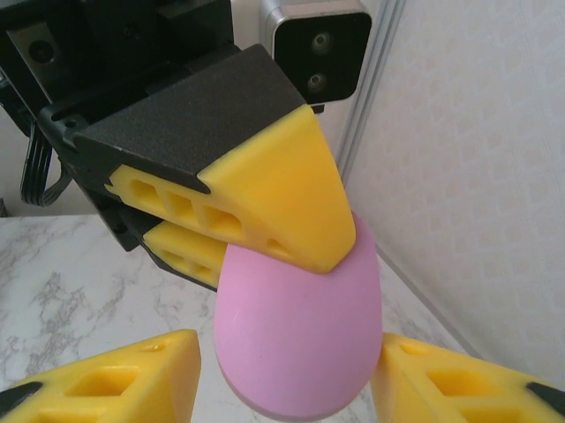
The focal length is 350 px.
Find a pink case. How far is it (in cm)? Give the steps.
Position in the image: (298, 332)
Edge pixels: (214, 336), (380, 311)
Apparent span = sqrt((380 - 214)^2 + (336 - 311)^2) = 168 px
Real span ≈ 4.0 cm
Depth = focal length * real span / apparent span = 350 * 4.0 / 168 = 8.3 cm
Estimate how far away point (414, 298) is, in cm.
63.8
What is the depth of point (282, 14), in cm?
13.2
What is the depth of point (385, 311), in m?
0.594
